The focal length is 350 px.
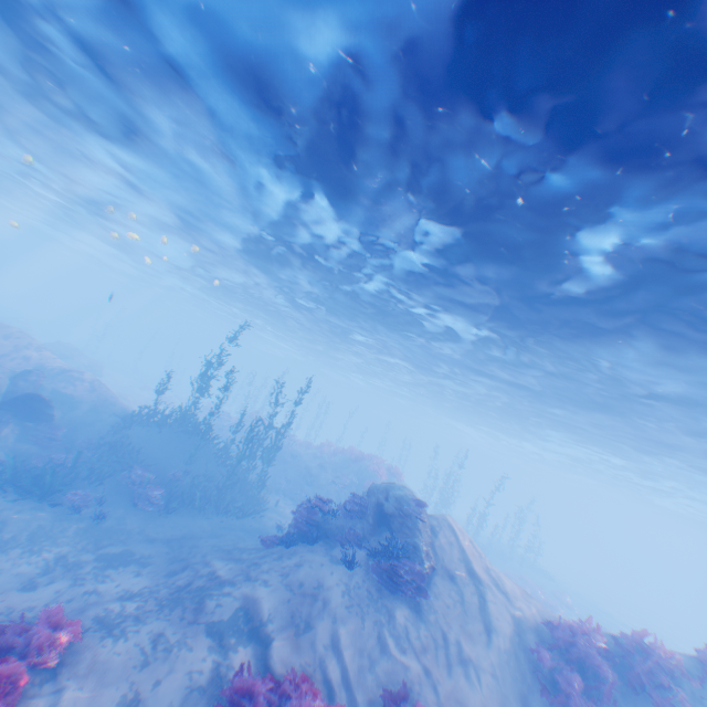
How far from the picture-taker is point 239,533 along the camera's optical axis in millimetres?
14531

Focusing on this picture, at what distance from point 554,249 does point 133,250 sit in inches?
1480

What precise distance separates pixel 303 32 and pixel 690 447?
27132 millimetres

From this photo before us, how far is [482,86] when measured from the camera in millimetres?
6477

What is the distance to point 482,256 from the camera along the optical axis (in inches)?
450

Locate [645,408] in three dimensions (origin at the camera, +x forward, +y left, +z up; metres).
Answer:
(17.62, -14.57, -2.73)

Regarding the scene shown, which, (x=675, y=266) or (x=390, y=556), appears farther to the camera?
(x=390, y=556)

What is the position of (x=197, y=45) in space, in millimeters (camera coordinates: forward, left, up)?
(8305, 3672, 7228)

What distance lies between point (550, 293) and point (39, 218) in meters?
52.6

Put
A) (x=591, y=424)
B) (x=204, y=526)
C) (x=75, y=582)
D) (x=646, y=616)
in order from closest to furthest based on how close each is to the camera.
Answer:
(x=75, y=582), (x=204, y=526), (x=591, y=424), (x=646, y=616)

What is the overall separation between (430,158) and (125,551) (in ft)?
49.0

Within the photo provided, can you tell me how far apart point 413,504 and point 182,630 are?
750 cm

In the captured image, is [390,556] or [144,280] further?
[144,280]

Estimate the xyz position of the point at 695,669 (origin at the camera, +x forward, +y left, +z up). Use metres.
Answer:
(9.93, -9.60, -8.89)

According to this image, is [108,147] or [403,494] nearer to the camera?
[403,494]

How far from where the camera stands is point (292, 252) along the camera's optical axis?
17891 mm

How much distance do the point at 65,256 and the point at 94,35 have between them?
78684 mm

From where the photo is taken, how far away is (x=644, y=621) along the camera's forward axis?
1394 inches

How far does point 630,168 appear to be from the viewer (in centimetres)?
674

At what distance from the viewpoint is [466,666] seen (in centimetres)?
892

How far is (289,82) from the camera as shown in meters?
8.17

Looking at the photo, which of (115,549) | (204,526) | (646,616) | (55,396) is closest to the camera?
(115,549)

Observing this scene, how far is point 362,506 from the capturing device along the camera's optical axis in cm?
1305
